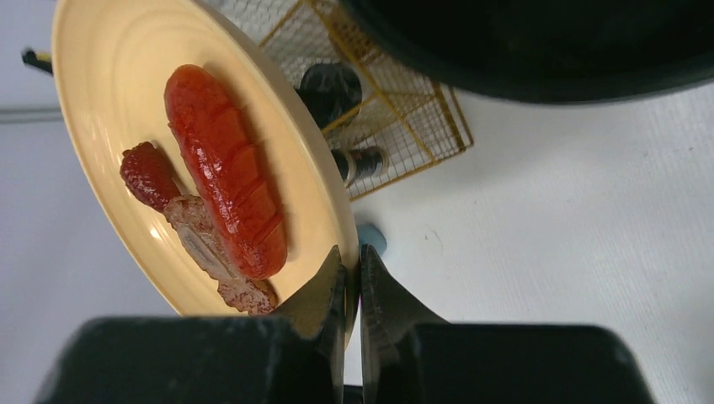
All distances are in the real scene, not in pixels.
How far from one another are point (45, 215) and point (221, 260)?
2.638 ft

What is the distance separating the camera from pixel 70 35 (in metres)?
0.164

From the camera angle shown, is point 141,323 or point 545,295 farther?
point 545,295

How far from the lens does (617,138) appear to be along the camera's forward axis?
339 millimetres

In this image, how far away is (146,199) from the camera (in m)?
0.198

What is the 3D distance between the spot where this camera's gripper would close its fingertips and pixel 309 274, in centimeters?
3.1

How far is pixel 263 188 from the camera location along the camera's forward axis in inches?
6.02

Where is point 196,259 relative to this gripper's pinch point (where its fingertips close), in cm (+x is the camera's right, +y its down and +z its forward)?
(-8.7, 1.2, 5.0)

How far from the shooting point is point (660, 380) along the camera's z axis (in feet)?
1.212

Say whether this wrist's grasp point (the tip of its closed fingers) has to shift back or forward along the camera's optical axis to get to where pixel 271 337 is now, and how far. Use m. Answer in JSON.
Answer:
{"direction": "back", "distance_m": 0.117}

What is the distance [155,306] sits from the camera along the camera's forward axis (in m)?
0.815

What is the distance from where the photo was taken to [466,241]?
1.497ft

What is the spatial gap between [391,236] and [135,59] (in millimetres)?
405

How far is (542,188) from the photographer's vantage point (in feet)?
1.276

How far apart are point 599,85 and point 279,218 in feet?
0.437

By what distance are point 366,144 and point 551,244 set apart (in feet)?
0.849

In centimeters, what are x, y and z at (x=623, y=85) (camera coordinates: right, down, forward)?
(9.0, -4.1, 12.2)

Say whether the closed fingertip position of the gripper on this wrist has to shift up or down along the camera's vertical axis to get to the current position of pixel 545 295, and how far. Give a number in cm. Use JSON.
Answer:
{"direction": "down", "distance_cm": 8.7}

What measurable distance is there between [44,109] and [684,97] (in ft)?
3.447

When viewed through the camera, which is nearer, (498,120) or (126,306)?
(498,120)

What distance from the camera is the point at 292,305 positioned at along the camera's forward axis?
0.083 meters

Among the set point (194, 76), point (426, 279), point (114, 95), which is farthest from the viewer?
point (426, 279)

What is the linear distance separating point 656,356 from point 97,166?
51.5cm

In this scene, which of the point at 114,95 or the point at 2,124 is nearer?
the point at 114,95

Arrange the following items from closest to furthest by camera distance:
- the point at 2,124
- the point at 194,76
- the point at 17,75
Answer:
1. the point at 194,76
2. the point at 17,75
3. the point at 2,124

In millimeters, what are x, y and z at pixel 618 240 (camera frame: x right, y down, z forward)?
(261, 35, 360)

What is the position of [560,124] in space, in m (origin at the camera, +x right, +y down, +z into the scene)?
(0.205, -0.081, 0.364)
